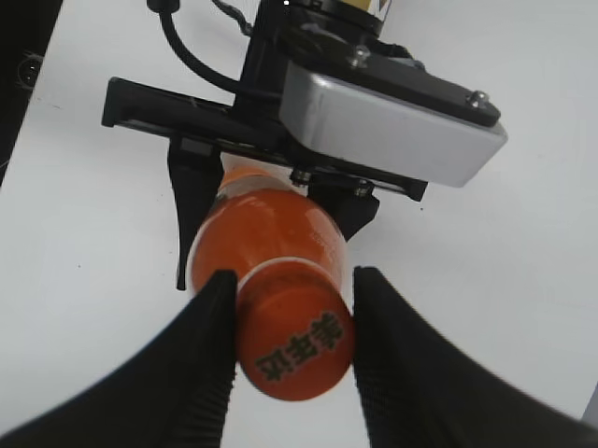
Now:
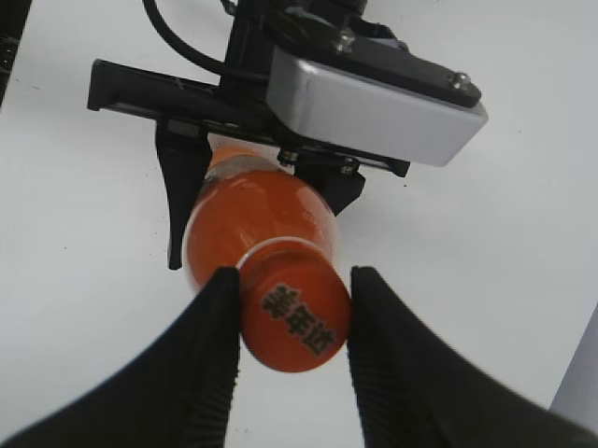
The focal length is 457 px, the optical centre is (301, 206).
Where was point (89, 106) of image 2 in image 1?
[103, 123]
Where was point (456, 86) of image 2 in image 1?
[474, 104]
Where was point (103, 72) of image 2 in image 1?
[118, 89]
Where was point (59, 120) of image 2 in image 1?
[76, 138]
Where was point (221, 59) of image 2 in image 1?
[236, 78]
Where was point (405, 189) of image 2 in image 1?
[421, 213]
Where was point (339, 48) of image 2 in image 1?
[354, 63]
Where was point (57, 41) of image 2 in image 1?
[78, 61]
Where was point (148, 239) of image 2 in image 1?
[159, 258]
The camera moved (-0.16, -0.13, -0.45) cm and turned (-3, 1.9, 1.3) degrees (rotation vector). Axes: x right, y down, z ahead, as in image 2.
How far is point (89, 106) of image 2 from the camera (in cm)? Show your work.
In image 1: (103, 123)
Lens distortion: small
With the camera's turn undone = (103, 123) rotated by (3, -1.9, -1.3) degrees = (80, 101)
Disparity in x = 80 − 89 = -9 px, too small to triangulate
Depth by eye ≈ 18.6 cm
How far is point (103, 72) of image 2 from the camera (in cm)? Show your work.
In image 1: (118, 89)
Lens distortion: small
With the camera's turn undone = (118, 89) rotated by (3, -1.9, -1.3) degrees = (94, 66)
Disparity in x = 94 − 103 = -9 px, too small to triangulate
Depth by eye ≈ 18.2 cm
